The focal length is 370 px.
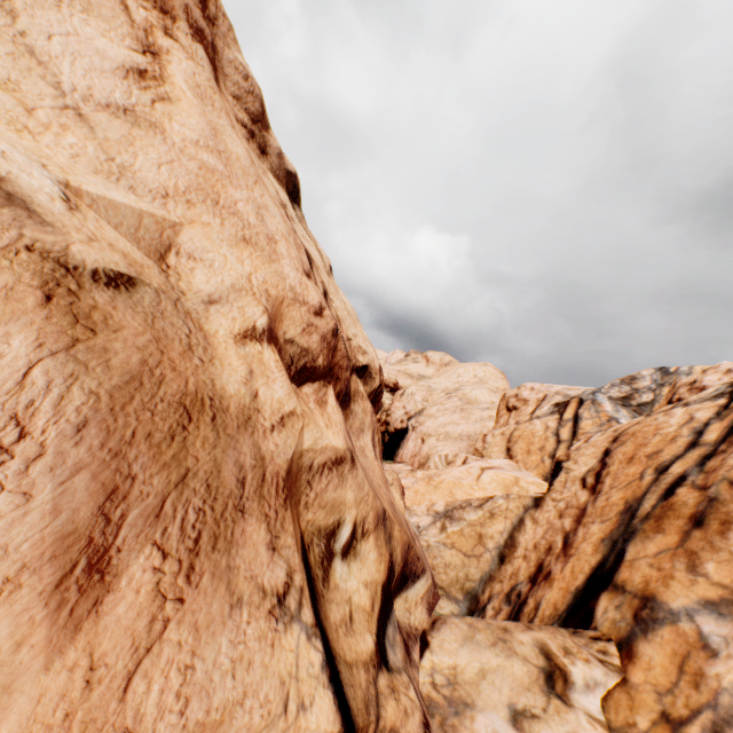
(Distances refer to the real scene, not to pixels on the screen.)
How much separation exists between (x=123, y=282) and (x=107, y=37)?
323cm

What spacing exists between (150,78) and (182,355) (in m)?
3.49

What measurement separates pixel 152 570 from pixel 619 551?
10.9 metres

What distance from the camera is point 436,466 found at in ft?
94.7

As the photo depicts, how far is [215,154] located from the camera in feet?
15.4

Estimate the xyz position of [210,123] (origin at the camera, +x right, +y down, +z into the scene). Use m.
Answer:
(-2.12, -3.31, 4.98)

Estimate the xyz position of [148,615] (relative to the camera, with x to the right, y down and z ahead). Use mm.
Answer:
(-1252, 1430, 2104)

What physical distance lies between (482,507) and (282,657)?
51.0 feet

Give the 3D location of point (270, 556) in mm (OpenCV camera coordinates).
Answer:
(-808, 1601, 3096)

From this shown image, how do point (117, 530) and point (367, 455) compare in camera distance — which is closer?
point (117, 530)

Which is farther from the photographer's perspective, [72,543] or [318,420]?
[318,420]

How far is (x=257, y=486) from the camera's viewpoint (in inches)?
126

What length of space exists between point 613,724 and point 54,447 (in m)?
8.98

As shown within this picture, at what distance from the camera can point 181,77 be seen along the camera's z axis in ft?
16.3

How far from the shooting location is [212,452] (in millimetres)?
2842

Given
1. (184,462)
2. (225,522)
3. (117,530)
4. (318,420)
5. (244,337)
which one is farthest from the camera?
(318,420)

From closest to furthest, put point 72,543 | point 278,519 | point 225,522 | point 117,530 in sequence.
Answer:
1. point 72,543
2. point 117,530
3. point 225,522
4. point 278,519

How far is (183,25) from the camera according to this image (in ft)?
18.5

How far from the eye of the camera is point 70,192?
2.65m

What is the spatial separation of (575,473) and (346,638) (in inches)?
551

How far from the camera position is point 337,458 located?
4.62 metres

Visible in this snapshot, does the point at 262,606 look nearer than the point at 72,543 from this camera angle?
No

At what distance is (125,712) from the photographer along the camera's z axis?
1899mm
